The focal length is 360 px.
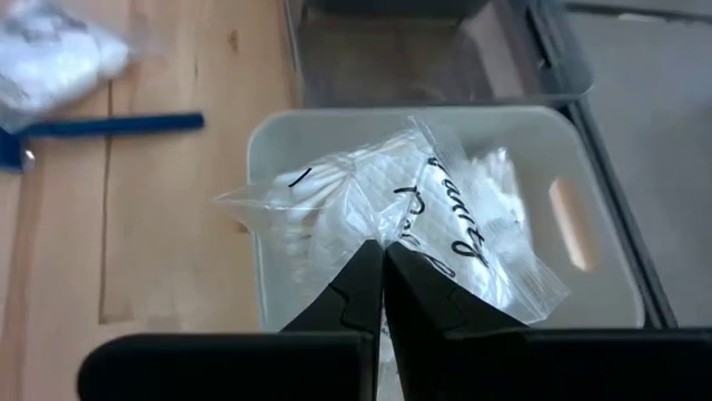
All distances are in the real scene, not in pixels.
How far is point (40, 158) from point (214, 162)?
10.1cm

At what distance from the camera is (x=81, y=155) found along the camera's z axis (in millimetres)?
226

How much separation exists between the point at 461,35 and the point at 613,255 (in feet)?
0.763

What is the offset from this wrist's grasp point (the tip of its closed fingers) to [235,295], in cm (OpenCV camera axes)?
(-8.3, 4.0, 11.1)

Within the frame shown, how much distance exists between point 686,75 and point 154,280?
2.510 meters

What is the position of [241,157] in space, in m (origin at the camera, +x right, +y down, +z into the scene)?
(-0.078, -0.028, 0.250)

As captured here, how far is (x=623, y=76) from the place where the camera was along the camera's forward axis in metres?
1.713

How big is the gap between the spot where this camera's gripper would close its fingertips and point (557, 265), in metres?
0.170

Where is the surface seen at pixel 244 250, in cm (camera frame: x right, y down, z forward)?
(-7.0, 3.2, 23.1)

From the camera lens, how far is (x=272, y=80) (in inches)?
10.83

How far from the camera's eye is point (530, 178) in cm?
24.3

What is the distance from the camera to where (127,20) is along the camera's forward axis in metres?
0.264

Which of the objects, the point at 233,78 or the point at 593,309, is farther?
the point at 233,78

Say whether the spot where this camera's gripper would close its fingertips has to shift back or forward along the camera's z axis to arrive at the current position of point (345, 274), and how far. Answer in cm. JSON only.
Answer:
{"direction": "back", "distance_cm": 2.8}

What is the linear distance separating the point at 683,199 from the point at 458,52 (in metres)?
1.775

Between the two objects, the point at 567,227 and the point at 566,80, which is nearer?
the point at 567,227

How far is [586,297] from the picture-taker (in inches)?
8.30

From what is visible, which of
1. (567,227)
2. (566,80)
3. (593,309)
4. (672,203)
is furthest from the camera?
(672,203)

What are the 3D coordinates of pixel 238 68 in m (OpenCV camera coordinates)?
(-0.087, -0.098, 0.272)

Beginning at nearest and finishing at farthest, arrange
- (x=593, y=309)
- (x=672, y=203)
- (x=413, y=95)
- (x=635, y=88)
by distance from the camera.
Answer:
(x=593, y=309), (x=413, y=95), (x=672, y=203), (x=635, y=88)

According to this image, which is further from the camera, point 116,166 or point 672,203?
point 672,203

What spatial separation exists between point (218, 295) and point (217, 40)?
19.0 centimetres

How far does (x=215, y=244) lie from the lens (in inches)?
8.96

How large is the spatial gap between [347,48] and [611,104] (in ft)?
5.897

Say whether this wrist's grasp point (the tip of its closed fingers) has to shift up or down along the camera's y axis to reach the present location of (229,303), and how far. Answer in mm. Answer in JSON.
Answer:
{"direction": "down", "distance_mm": 44}

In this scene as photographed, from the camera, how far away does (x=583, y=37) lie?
5.724 feet

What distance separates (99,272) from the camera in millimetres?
208
